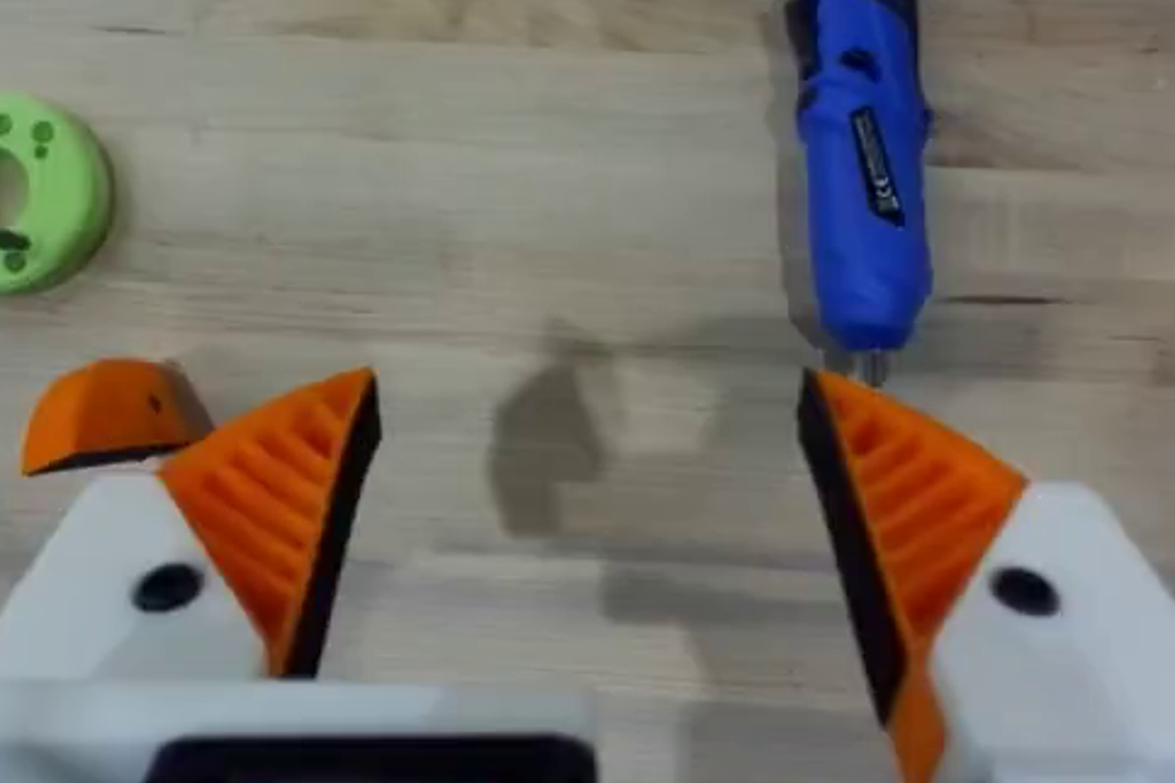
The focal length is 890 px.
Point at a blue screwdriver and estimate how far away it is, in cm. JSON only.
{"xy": [862, 117], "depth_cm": 35.3}
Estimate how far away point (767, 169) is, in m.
0.395
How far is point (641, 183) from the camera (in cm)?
39.6
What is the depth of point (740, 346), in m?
0.391
